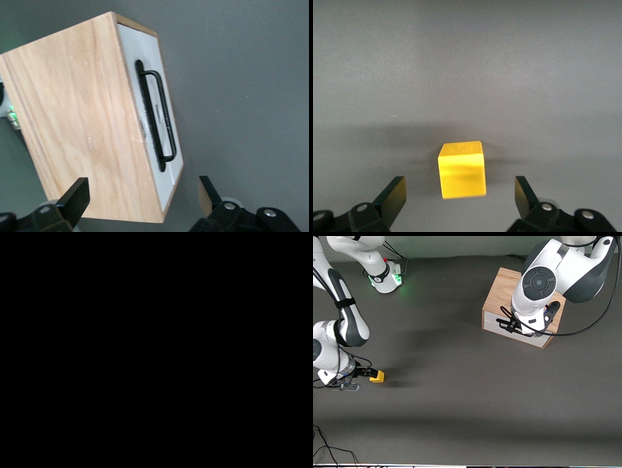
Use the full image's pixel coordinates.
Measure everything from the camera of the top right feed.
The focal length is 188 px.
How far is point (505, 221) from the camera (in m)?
0.26
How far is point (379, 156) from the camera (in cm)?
24.1
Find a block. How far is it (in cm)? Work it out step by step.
Location: (461, 169)
Edge pixels: (439, 171), (484, 167)
Size in pixels = √((484 − 439)² + (171 − 167)²) = 45 px
True size ≈ 4.6 cm
Distance = focal length × true size / size in pixels = 188 × 4.6 / 45 = 19.2 cm
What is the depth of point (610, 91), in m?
0.23
